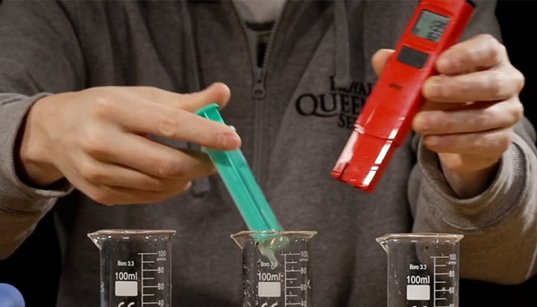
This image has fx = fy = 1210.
Query: Tell which is farther away: point (319, 187) or point (492, 118).
Result: point (319, 187)
Query: Depth reading at the beaker rim near (133, 232) (metres)?
Result: 0.785
Query: How far off is point (456, 73) from whoever took this picture (metres)?
Result: 0.804
Query: Range to point (273, 157) (metres)?
Result: 1.056
